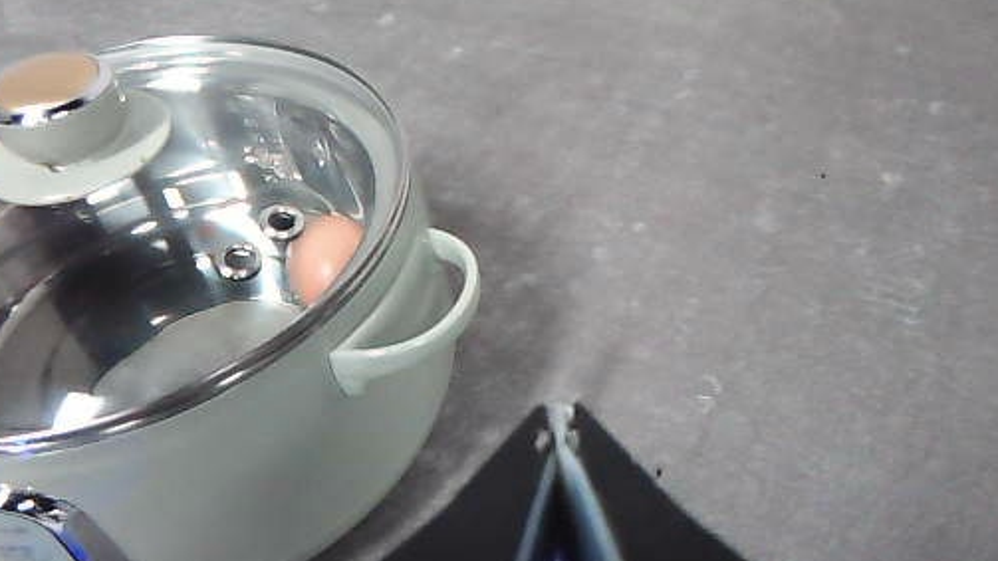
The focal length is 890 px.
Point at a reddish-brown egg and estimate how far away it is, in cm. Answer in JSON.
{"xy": [322, 260], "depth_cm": 41.5}
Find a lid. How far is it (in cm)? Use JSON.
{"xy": [149, 219], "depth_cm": 42.7}
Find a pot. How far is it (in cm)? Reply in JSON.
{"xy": [207, 456], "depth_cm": 30.1}
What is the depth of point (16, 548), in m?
0.298
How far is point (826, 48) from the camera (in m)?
0.651
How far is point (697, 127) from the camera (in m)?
0.595
